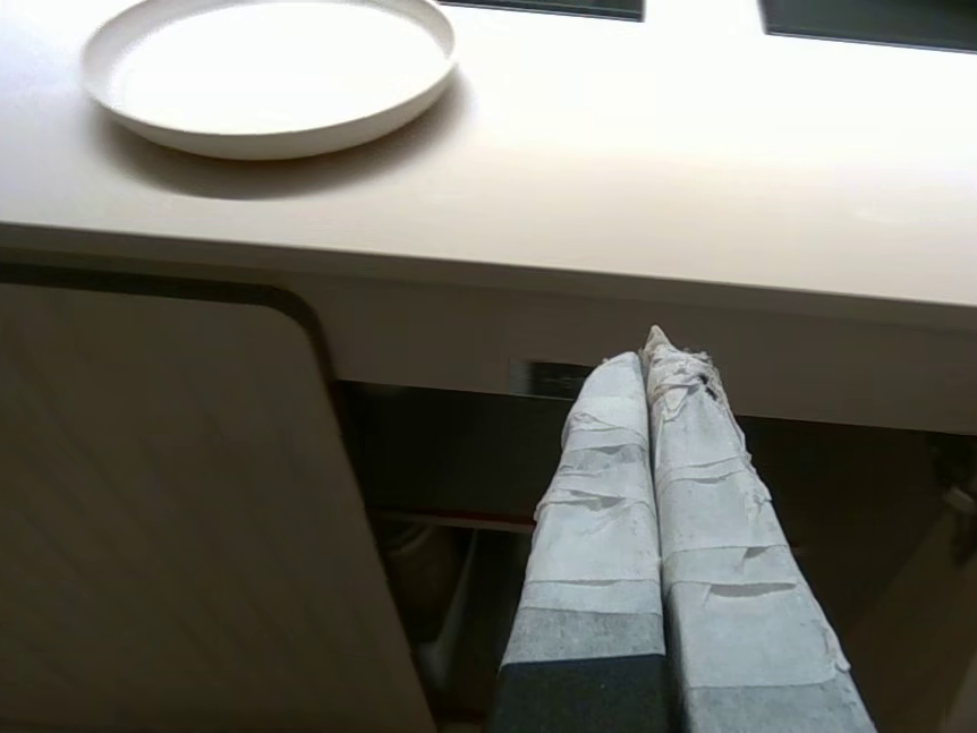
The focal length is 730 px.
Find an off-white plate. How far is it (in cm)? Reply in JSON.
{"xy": [232, 77], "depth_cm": 39.5}
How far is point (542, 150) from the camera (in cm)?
38.6
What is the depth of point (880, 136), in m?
0.420
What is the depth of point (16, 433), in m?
0.410
